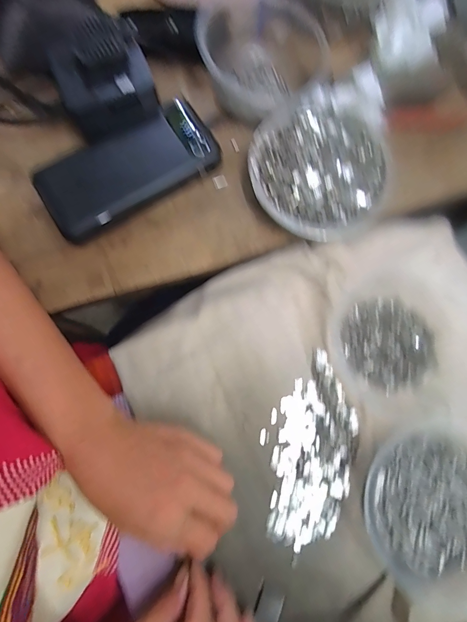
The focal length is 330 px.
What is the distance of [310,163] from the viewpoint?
294 millimetres

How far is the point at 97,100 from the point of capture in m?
0.28

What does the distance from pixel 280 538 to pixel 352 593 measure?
0.217 feet

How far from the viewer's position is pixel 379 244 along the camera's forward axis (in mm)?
329

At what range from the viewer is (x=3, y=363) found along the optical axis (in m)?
0.22

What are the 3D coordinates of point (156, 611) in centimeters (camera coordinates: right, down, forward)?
(-5.5, 21.3, 23.5)

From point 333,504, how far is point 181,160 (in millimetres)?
318

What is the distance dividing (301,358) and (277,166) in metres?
0.17

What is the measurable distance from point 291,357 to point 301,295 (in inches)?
2.28

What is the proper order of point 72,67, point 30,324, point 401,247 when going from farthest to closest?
point 401,247
point 72,67
point 30,324

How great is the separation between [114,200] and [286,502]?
29.3cm

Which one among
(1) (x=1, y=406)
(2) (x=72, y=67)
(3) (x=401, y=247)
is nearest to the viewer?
(1) (x=1, y=406)

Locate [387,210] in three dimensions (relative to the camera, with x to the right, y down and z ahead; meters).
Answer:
(0.140, -0.092, 0.304)

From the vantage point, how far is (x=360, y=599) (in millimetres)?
257

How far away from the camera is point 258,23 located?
338 mm

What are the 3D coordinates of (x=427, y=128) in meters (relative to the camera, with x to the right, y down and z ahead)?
(0.188, -0.177, 0.322)

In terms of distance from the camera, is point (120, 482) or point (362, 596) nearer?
point (120, 482)

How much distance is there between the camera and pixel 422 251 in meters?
0.34

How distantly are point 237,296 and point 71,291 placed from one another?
14.8cm

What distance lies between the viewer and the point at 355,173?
0.963 ft

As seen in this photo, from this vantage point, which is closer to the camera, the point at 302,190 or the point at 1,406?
the point at 1,406

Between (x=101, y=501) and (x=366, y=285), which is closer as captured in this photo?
(x=101, y=501)

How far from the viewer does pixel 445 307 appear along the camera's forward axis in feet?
1.06
